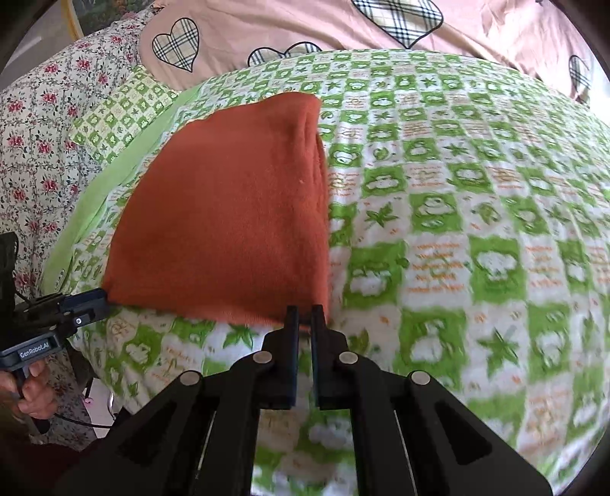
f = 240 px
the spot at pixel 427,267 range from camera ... 5.0in
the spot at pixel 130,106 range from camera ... 18.4in
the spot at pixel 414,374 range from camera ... 2.6in
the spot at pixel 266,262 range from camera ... 5.6in
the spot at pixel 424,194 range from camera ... 6.4in
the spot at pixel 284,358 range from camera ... 3.2in
